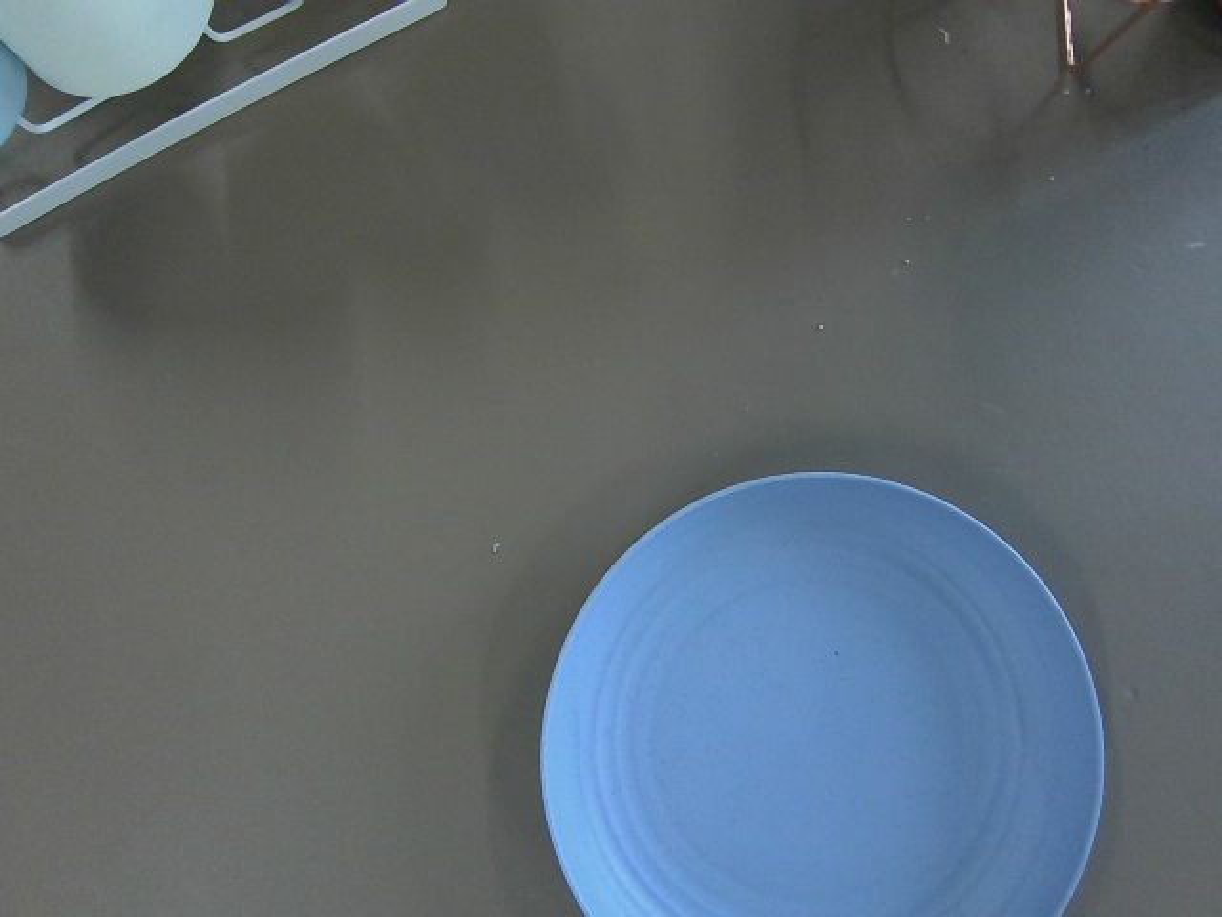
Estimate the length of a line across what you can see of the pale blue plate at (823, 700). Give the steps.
Actual size ≈ 22.7 cm
Edges: (547, 694), (1096, 694)
Apparent size = 1096 - 547 = 549 px
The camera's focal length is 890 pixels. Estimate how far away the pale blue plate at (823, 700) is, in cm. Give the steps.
Depth = focal length × actual size / apparent size = 890 × 22.7 / 549 = 36.8 cm
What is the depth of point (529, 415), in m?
0.390
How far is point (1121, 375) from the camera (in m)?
0.397
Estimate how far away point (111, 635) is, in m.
0.379
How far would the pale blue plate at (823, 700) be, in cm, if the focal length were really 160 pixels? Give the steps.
Depth = focal length × actual size / apparent size = 160 × 22.7 / 549 = 6.6 cm
